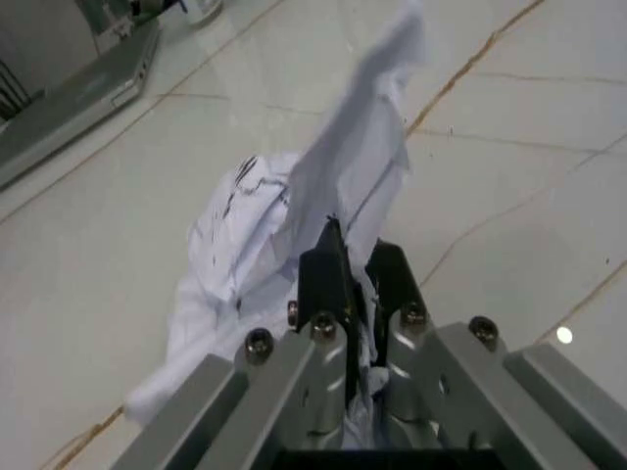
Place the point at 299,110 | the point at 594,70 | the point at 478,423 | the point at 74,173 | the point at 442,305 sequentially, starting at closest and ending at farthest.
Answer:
1. the point at 478,423
2. the point at 442,305
3. the point at 594,70
4. the point at 299,110
5. the point at 74,173

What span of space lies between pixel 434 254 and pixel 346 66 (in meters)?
0.166

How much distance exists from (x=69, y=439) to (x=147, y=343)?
0.059m

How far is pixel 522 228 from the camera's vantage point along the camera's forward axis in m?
0.148

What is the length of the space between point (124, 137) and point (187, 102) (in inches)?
3.59

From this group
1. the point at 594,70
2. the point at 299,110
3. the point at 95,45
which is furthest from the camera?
the point at 95,45

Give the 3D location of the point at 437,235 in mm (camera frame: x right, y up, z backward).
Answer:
(65, 0, -163)

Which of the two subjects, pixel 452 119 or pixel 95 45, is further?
pixel 95 45

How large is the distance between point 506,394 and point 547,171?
5.09 inches

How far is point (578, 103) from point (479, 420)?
0.556ft

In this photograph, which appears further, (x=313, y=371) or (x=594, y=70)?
(x=594, y=70)

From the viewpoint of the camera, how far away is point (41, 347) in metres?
0.245

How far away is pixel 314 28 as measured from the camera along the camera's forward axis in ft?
1.086

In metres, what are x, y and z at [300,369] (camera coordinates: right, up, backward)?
(-0.002, -0.023, -0.073)

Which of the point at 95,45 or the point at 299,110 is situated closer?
the point at 299,110

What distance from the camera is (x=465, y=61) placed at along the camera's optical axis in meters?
0.219

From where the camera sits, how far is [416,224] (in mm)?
170

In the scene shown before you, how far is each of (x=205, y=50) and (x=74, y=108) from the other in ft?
0.681

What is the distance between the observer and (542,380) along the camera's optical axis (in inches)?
2.67

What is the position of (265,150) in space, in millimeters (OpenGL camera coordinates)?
(-37, 52, -257)

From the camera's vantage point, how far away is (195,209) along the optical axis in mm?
254

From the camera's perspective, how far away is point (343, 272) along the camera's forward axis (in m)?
0.108

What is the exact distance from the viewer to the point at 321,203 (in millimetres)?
126
